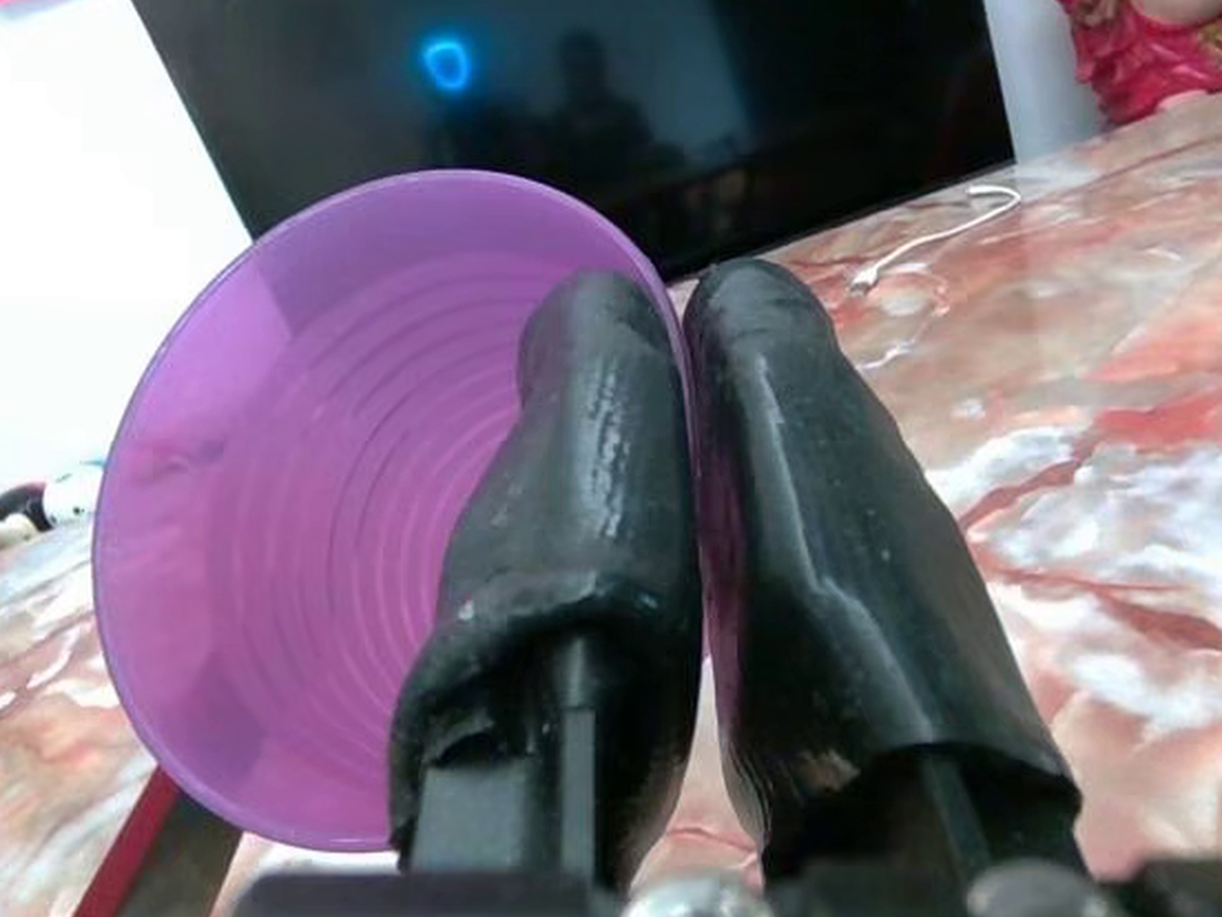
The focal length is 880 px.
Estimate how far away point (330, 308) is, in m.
0.13
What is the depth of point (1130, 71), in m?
1.23
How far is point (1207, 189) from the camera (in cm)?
64.5
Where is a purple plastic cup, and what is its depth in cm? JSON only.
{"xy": [317, 421], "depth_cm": 13.0}
